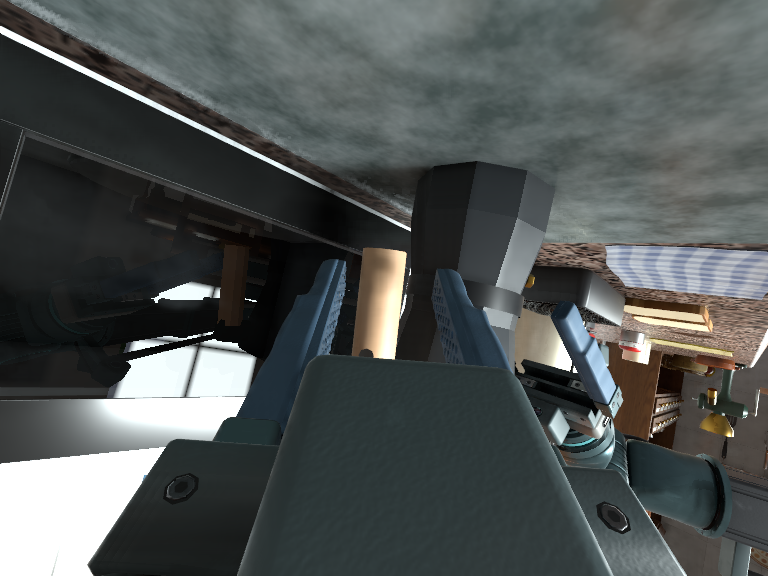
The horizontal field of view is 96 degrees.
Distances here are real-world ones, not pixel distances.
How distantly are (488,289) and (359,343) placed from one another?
86 millimetres

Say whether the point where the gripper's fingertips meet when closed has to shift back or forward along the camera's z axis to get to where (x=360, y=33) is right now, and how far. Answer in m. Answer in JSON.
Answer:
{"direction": "back", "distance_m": 0.036}

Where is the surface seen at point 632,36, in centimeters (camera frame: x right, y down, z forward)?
(7.9, -8.0, 11.0)

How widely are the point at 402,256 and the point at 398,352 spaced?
0.234 ft

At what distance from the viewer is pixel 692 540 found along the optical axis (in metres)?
2.55

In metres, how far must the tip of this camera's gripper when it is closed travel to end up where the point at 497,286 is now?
0.08

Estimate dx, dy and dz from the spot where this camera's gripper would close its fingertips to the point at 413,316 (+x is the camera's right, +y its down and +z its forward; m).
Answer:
(0.017, 0.023, 0.063)

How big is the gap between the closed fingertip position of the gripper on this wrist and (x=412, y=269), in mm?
87

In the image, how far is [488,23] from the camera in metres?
0.12

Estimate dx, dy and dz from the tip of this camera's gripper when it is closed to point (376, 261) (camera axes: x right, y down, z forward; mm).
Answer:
(-7, -10, 17)

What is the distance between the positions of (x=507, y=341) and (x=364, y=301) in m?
0.10

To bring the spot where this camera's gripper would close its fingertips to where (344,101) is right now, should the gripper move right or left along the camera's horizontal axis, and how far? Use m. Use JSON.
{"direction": "left", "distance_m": 0.023}

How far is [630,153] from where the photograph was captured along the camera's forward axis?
0.17 m

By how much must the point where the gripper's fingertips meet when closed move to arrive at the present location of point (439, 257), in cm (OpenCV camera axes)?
(3.3, -1.6, 5.5)

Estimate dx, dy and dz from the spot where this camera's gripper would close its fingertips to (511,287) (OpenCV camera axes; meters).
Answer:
(0.079, 0.004, 0.054)

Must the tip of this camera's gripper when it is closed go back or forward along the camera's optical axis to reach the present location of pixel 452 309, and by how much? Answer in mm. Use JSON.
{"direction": "back", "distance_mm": 38}

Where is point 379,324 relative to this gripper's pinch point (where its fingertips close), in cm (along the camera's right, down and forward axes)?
(-0.5, 2.4, 1.8)

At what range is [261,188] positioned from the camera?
0.850 ft

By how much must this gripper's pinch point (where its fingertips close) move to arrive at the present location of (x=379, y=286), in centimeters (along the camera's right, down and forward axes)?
(-0.5, 0.3, 1.7)

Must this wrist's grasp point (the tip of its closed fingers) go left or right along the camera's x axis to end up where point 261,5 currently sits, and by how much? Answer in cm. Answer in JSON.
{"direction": "left", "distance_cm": 4.9}
